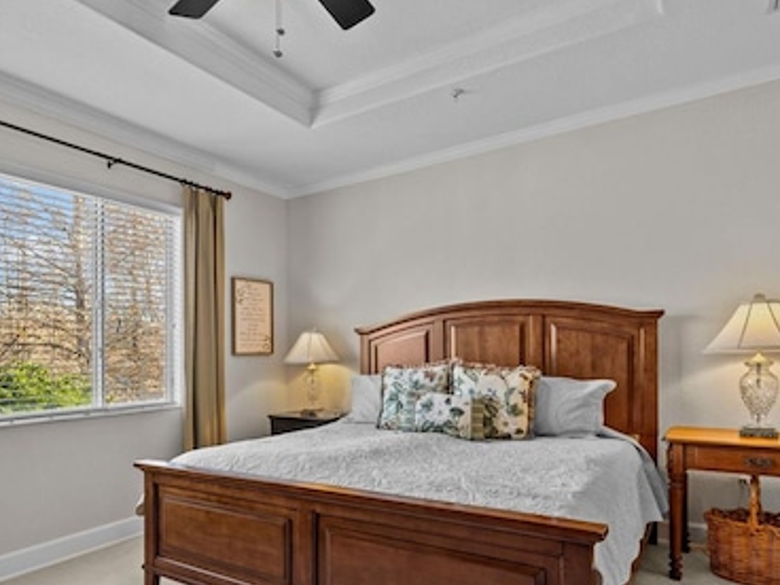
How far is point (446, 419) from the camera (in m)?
3.416
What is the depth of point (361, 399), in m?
4.102
